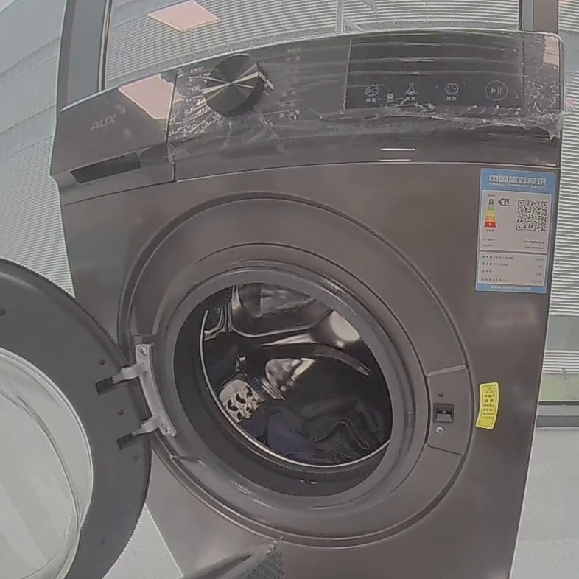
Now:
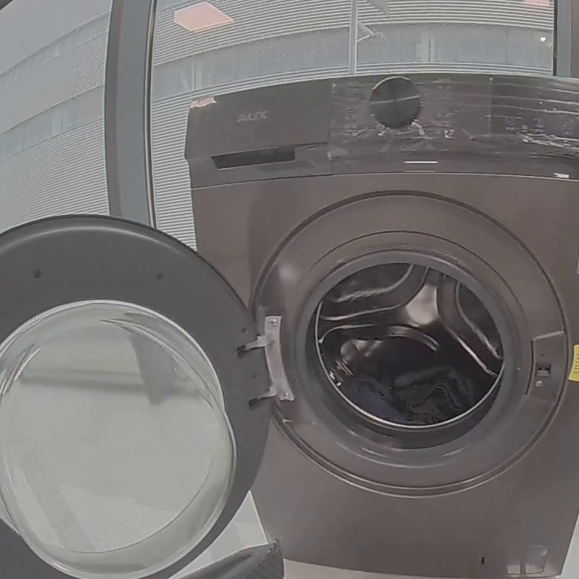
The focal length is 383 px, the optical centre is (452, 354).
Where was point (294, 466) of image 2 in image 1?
[190, 504]
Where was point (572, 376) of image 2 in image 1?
[480, 422]
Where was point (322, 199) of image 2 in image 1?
[171, 211]
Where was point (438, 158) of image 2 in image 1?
[286, 149]
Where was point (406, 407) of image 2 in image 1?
[312, 443]
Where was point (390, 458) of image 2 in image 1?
[282, 504]
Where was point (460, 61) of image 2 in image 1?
hidden
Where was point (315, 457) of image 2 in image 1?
[208, 497]
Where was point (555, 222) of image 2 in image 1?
[441, 222]
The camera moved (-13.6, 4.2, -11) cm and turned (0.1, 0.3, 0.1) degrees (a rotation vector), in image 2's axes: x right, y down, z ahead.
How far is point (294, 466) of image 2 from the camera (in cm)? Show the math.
Match in image 1: (190, 504)
Lens distortion: too large to triangulate
Depth ≈ 59.2 cm
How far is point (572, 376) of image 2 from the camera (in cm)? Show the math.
Match in image 1: (480, 422)
Lens distortion: small
With the camera's turn undone = (480, 422) rotated by (-0.1, -0.3, -0.1) degrees = (478, 423)
Disparity in x = 478 - 572 = -94 px
Pixels from centre = 478 - 452 = 26 px
Depth = (focal length * move right - pixels from centre * move ahead) / disparity = (383 * (-13.6) - 26 * (-11)) / (-94) = (-5208.8 - (-286)) / (-94) = -4922.8 / (-94) = 52.4 cm
